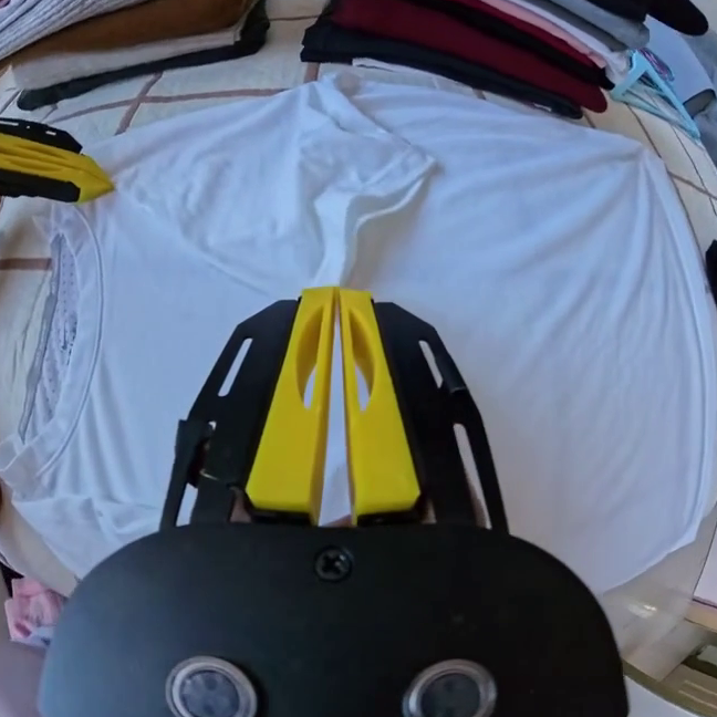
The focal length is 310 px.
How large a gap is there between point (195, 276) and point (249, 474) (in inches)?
6.55

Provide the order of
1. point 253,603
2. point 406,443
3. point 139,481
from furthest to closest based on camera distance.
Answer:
point 139,481
point 406,443
point 253,603

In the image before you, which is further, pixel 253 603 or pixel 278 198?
pixel 278 198

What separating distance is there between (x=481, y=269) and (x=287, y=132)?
7.67 inches

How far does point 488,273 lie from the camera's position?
0.691 ft

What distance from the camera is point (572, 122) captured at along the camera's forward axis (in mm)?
265

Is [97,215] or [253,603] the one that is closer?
[253,603]

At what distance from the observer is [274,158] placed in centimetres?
20.8

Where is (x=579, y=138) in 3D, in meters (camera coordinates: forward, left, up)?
(0.260, -0.271, 0.254)

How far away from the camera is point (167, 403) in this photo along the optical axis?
17.0 centimetres

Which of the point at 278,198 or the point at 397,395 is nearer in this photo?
the point at 397,395

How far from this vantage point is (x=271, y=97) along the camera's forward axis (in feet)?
0.718

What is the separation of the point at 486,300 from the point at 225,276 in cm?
18.0

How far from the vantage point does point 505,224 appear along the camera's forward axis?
220 mm

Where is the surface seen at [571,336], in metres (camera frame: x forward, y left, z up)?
(0.213, -0.168, 0.014)

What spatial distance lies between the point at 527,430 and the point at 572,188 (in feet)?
0.795

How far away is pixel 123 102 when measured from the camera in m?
0.202

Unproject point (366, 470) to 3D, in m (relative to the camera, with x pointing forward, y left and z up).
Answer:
(0.067, -0.002, -0.025)

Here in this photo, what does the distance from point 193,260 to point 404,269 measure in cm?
14.5

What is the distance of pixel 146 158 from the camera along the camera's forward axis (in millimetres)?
196

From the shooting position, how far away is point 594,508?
7.95 inches

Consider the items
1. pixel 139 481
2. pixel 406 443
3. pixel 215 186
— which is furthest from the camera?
pixel 215 186

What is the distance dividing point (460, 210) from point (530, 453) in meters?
0.186
